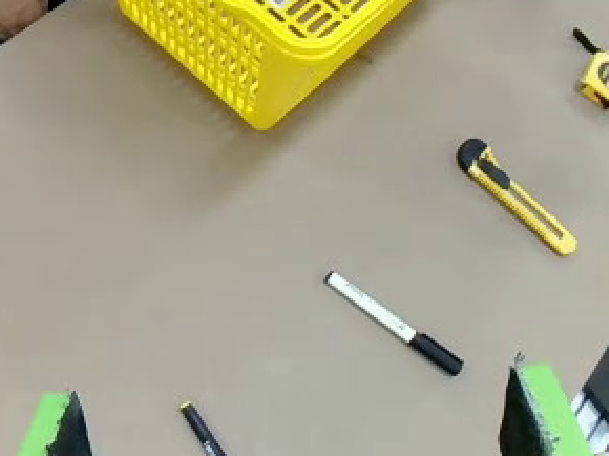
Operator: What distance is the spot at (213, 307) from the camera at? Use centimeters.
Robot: about 60.5 cm
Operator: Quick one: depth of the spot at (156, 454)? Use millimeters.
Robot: about 552 mm
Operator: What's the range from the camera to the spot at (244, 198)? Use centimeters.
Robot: about 64.4 cm
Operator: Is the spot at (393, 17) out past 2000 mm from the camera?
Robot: no
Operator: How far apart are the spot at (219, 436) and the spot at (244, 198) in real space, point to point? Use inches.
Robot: about 7.9 in
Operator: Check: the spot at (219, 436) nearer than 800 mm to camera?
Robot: yes
